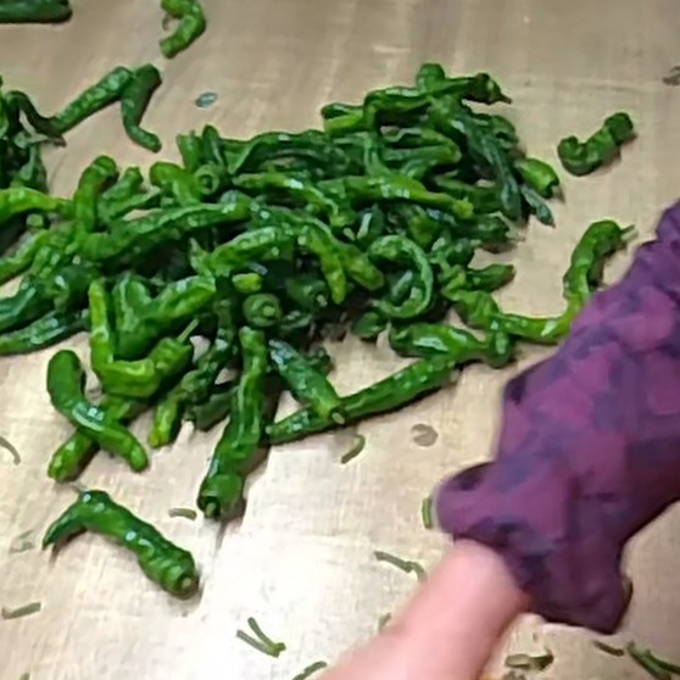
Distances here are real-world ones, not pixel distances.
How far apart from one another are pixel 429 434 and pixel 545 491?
29.2 centimetres

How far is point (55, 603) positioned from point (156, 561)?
74mm

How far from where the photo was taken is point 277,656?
1.862ft

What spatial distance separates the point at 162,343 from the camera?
2.201 ft

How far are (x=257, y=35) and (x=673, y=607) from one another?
0.707m

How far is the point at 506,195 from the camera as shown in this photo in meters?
0.767

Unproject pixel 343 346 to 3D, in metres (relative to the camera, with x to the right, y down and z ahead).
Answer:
(0.003, 0.006, 0.714)

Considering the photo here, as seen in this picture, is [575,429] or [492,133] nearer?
[575,429]

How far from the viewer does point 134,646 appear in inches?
22.82

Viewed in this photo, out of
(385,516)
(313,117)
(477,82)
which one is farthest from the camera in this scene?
(313,117)

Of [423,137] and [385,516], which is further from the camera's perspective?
[423,137]

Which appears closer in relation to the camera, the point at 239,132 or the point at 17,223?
the point at 17,223

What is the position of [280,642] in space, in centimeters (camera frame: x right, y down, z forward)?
(-3.6, 18.4, 57.2)

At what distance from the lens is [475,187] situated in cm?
77.9

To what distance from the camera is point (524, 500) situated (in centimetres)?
36.6

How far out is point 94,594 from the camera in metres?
0.603

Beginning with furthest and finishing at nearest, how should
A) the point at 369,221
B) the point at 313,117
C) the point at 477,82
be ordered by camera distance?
the point at 313,117
the point at 477,82
the point at 369,221

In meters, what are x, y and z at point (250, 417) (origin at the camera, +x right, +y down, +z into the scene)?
(-0.061, 0.053, 0.646)

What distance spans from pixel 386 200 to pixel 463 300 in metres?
0.101

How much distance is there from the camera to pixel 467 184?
78.9cm

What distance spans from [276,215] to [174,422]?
170 millimetres

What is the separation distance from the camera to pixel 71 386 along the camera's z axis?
672 mm

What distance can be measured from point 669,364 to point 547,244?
0.389 metres
